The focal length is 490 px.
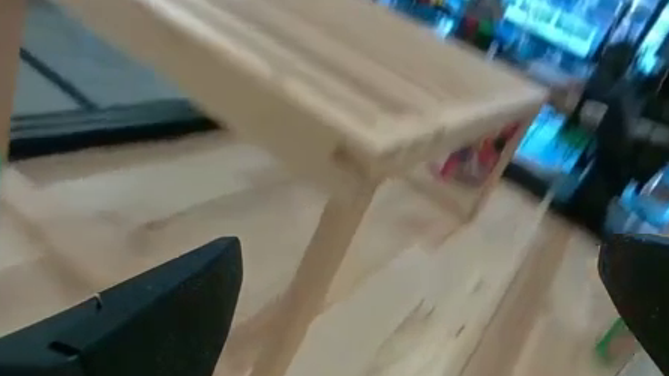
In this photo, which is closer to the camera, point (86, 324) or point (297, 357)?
point (86, 324)

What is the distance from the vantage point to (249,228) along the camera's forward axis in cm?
41.5

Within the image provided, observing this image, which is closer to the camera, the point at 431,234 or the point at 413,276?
the point at 413,276

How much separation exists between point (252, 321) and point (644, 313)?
0.881 ft

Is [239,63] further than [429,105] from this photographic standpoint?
No

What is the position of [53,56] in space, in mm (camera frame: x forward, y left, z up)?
(2244, 1248, 591)

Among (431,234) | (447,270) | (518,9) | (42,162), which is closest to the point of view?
(42,162)

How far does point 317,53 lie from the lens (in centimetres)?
25.4

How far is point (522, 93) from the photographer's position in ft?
1.345

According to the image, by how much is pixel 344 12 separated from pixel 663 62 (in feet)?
1.239

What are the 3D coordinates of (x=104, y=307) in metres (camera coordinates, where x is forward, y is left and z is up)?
(0.076, 0.034, -0.018)

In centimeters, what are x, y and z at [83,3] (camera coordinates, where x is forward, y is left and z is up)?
(23.3, 11.7, 8.6)

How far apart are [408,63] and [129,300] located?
0.273 metres

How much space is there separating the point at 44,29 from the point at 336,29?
104.52 inches

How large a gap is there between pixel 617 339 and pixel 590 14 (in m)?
2.888

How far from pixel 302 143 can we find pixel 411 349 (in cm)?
22.0

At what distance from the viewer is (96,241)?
343mm

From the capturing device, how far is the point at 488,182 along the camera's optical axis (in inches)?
21.56

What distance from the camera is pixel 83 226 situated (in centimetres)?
35.1

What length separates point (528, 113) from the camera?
0.448 metres

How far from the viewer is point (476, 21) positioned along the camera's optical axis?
2915mm

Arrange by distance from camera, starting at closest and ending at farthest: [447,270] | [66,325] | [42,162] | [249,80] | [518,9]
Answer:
[66,325]
[249,80]
[42,162]
[447,270]
[518,9]

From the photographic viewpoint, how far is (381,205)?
0.527m
